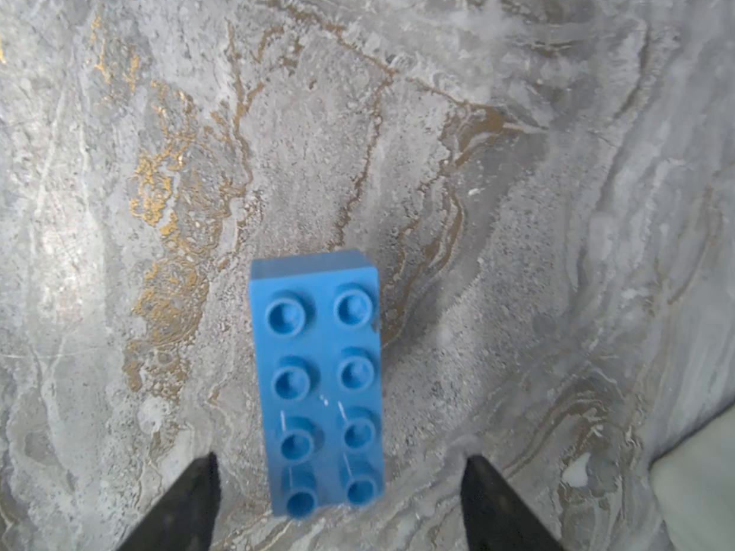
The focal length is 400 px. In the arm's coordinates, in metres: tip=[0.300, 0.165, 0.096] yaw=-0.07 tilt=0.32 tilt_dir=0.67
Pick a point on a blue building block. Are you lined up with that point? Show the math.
Blue building block: at (320, 382)
Going straight down, the gripper lands at: (336, 452)
Offset right in the picture ~ -0.004 m
Offset up in the picture ~ 0.019 m
Picture right, in the arm's axes = (cos(yaw), sin(yaw)) = (cos(-0.07), sin(-0.07)) = (0.998, -0.070)
Picture up, in the arm's axes = (-sin(yaw), cos(yaw)) = (0.070, 0.998)
Move = offset right * picture right + offset up * picture up = -0.004 * (0.998, -0.070) + 0.019 * (0.070, 0.998) = (-0.003, 0.019) m
Goal = tip + move = (0.300, 0.165) + (-0.003, 0.019) = (0.297, 0.184) m
Distance to move = sqrt((-0.003)**2 + 0.019**2) = 0.019 m
Lined up (within 0.02 m)? 0.019 < 0.02, so yes
